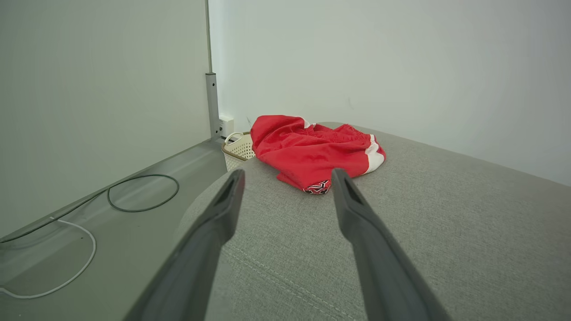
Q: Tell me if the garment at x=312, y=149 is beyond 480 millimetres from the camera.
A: No
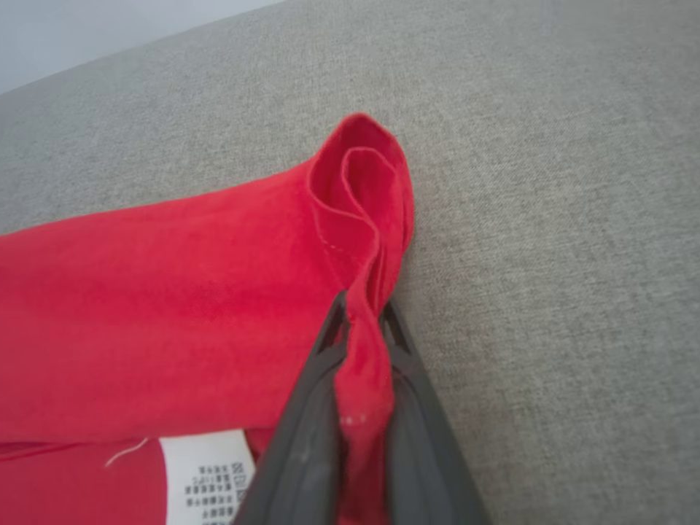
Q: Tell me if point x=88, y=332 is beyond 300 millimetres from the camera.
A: No
